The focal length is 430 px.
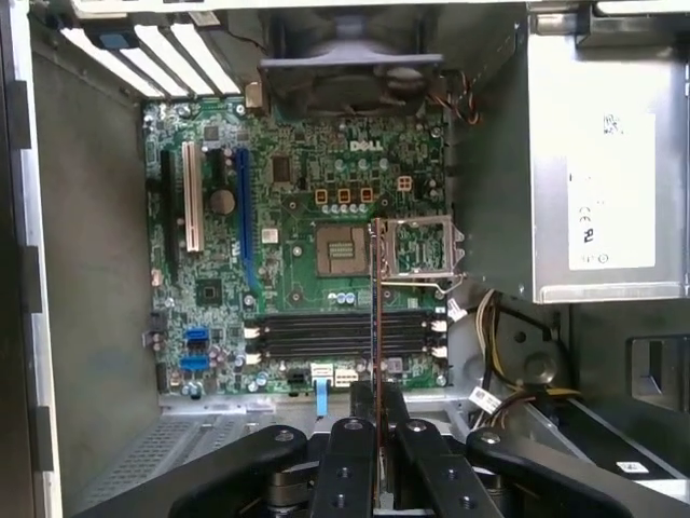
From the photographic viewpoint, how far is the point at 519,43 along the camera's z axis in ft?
0.689

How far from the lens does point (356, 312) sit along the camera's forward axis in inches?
13.68

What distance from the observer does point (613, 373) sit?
0.293 meters

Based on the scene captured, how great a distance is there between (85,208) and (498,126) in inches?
10.33

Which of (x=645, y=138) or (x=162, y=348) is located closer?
(x=645, y=138)

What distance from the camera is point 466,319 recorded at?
361 mm

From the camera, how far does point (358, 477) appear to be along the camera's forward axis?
88mm

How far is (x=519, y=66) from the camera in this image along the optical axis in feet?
0.696

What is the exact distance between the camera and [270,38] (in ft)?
0.677

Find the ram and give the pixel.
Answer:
[376,303]

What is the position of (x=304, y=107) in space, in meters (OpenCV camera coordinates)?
(-0.026, -0.100, 0.274)

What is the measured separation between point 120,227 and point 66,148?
71mm

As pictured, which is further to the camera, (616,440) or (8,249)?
(616,440)

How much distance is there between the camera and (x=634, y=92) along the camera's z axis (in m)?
0.203

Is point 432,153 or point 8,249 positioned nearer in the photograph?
point 8,249

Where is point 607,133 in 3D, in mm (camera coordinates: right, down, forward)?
(127, -63, 204)

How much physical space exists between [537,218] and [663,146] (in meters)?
0.070

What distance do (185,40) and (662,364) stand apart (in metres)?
0.311
